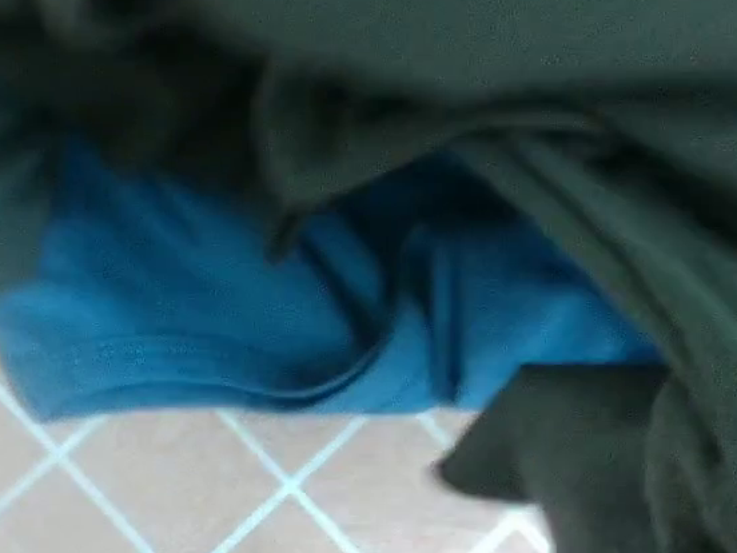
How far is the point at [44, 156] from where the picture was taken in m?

0.298

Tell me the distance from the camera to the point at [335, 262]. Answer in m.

0.310

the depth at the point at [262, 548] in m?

0.327

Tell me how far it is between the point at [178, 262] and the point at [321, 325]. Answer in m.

0.040

